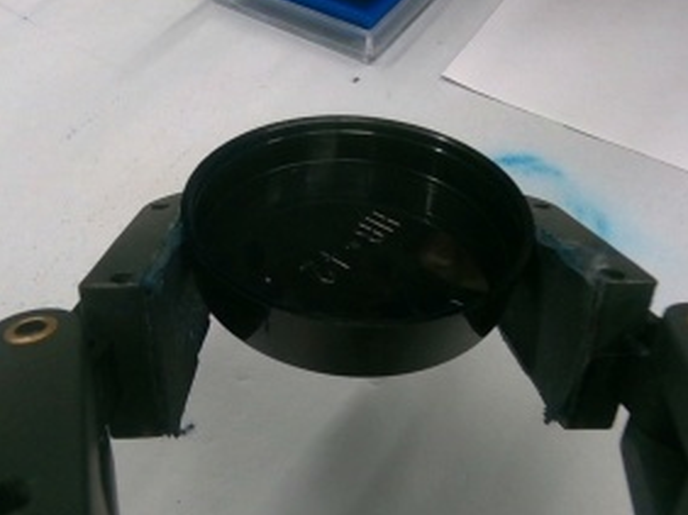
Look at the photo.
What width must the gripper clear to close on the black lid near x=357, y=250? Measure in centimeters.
5.9cm wide.
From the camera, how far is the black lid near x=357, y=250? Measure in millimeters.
About 105mm from the camera.
